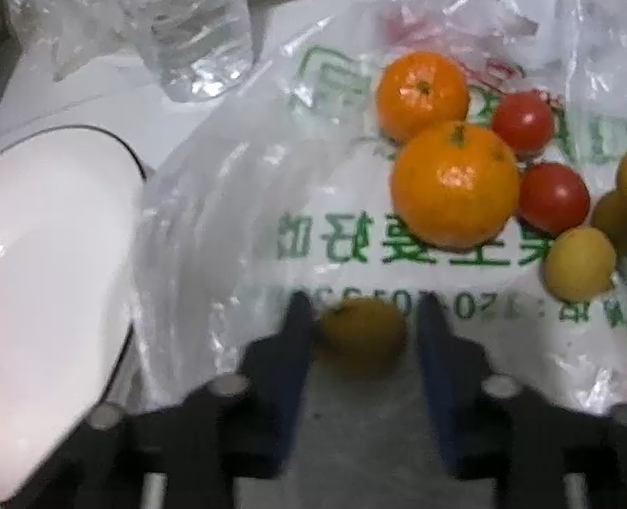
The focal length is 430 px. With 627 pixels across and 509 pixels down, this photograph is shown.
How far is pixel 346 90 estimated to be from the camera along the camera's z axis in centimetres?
18.2

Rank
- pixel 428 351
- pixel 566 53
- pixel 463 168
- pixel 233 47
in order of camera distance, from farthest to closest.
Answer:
pixel 233 47
pixel 566 53
pixel 463 168
pixel 428 351

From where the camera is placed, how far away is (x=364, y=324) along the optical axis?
114mm

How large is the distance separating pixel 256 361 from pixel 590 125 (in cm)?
18.1

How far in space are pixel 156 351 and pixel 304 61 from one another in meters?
0.141

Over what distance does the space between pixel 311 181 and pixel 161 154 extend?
3.42 inches

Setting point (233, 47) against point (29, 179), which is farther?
point (233, 47)

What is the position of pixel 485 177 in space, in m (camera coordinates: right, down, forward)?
(0.053, -0.023, 0.121)

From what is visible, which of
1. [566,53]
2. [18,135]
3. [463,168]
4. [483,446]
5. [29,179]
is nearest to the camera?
[483,446]

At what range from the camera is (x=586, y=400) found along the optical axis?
0.108 m

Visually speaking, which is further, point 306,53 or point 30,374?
point 306,53

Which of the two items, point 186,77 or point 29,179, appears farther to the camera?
point 186,77

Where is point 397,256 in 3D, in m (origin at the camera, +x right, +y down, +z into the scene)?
(0.030, 0.001, 0.151)

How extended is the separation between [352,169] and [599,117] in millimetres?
126

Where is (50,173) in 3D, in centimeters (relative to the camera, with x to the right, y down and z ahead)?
(-13.4, -3.6, 18.1)

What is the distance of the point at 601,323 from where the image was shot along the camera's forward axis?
12.0 centimetres

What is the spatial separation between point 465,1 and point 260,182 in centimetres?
12.2

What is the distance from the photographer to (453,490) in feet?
0.340

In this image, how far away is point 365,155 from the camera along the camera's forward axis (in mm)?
178

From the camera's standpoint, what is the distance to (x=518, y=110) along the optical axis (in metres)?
0.151

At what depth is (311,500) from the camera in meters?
0.109

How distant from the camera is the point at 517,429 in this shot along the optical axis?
6.4 cm

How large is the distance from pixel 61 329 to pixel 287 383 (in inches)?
4.56
